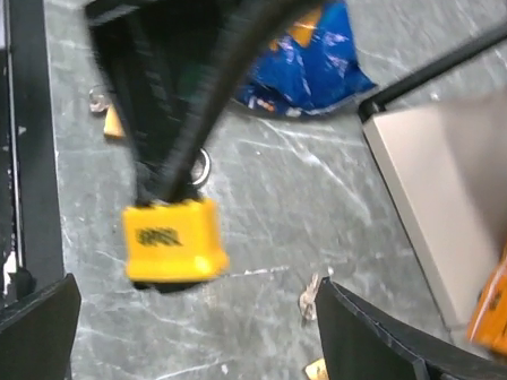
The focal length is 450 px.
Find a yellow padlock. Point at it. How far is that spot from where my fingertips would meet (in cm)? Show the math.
Where the fingertips would meet: at (194, 291), depth ≈ 14.9 cm
Yellow padlock: at (173, 241), depth ≈ 20.4 cm
Ahead = object depth - fingertip depth = 20.4 - 14.9 = 5.5 cm
Right of the fingertips ≈ -1.2 cm
Down from the fingertips ≈ -1.6 cm
Total distance = sqrt(ahead^2 + right^2 + down^2) = sqrt(5.5^2 + (-1.2)^2 + (-1.6)^2) = 5.9 cm
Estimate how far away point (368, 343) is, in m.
0.099
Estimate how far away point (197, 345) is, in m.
0.407
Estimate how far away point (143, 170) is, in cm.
20.3
